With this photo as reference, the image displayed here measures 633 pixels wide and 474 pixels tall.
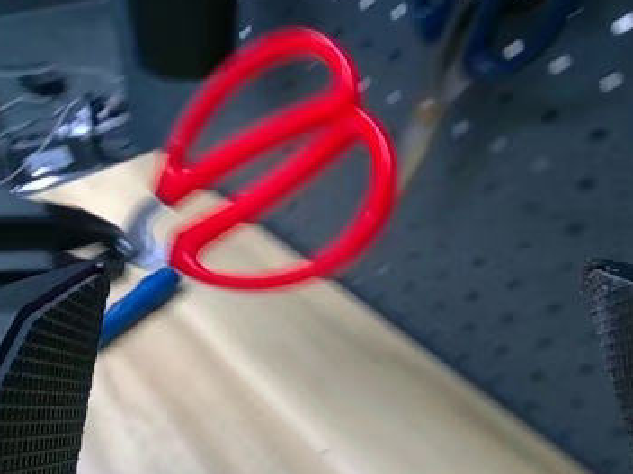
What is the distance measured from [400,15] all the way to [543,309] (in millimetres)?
166

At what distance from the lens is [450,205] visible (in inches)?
15.51

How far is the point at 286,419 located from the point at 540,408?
0.144 meters

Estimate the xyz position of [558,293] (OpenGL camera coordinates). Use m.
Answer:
(0.119, -0.028, -0.359)

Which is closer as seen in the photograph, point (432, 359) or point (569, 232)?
point (569, 232)

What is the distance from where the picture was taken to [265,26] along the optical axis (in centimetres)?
44.6

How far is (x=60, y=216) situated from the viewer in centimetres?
27.6

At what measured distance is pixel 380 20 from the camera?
36.2 cm

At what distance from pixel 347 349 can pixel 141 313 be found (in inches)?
5.67

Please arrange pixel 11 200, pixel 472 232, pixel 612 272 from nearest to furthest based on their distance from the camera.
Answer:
pixel 612 272, pixel 11 200, pixel 472 232

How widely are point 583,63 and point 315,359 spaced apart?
25.5 cm

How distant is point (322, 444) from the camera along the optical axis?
41.0 cm

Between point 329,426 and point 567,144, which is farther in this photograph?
point 329,426

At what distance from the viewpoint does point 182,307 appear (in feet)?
1.655

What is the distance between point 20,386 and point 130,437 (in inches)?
14.39

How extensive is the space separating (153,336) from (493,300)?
0.226m

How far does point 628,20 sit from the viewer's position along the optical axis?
264mm

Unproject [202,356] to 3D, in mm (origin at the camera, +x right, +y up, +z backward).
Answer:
(-76, -79, -467)

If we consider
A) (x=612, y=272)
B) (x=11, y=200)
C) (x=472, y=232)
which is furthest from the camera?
(x=472, y=232)

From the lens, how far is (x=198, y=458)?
40.2cm

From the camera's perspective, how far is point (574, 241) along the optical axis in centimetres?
33.3

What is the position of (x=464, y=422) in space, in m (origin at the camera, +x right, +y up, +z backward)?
(0.085, -0.108, -0.421)

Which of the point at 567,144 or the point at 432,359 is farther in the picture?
the point at 432,359
